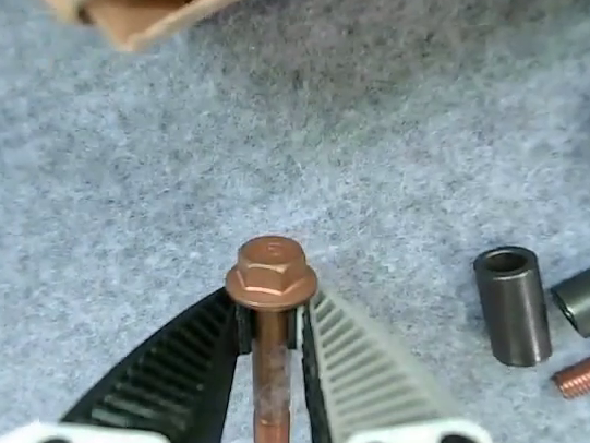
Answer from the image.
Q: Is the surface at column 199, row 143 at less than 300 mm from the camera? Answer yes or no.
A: yes
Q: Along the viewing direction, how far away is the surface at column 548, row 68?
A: 129 mm
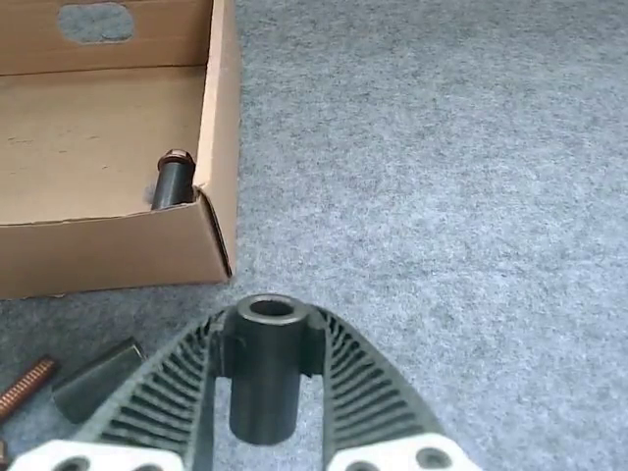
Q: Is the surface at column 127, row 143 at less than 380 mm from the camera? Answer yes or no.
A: yes
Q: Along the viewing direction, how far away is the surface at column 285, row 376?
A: 114 mm
